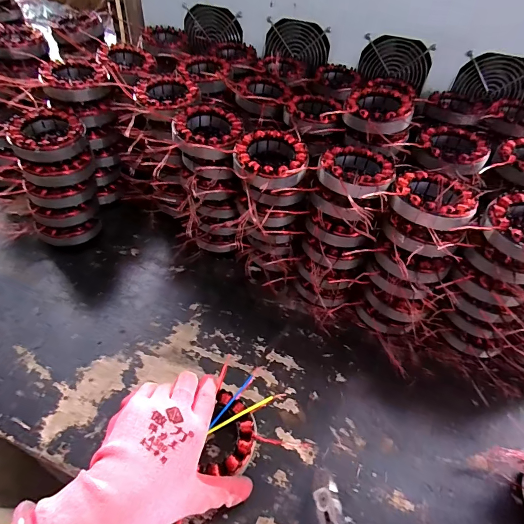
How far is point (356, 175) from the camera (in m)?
0.398
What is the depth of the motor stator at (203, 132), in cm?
44.2
